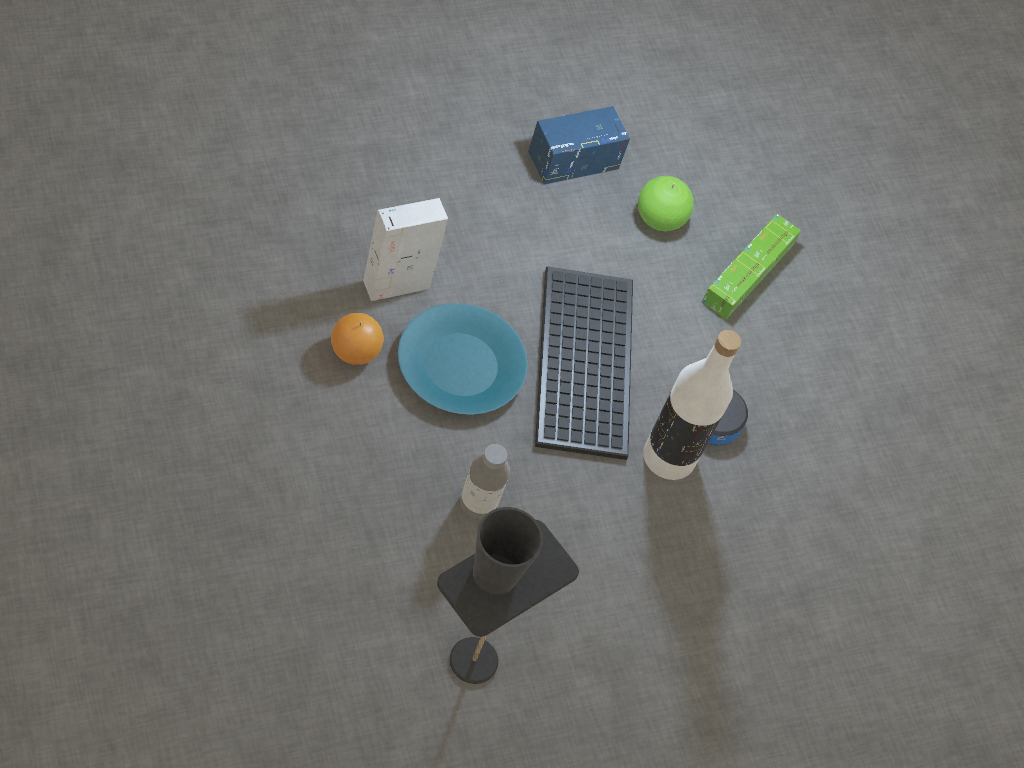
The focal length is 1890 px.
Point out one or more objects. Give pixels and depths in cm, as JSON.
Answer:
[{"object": "bottle", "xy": [692, 411], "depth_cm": 246.9}]

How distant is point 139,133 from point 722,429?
3.120 feet

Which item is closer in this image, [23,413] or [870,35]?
[23,413]

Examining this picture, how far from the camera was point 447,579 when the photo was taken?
2190 mm

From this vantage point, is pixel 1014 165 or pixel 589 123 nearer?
pixel 589 123

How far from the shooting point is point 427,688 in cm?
238.8

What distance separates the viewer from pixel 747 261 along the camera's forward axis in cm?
279.5

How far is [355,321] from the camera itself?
2.580 meters

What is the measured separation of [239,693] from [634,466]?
0.638 metres

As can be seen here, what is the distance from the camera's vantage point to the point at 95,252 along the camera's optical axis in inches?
103.90

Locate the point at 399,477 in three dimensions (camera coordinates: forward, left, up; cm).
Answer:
(254.0, 15.1, -12.6)

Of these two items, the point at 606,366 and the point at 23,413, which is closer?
the point at 23,413

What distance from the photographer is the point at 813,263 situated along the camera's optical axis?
286.5 cm

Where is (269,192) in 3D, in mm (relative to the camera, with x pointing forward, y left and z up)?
(2748, 353, 279)

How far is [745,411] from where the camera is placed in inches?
104.60

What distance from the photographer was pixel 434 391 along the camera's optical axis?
261.0 cm

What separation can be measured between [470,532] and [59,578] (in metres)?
0.535

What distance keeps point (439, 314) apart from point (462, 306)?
3.6 centimetres
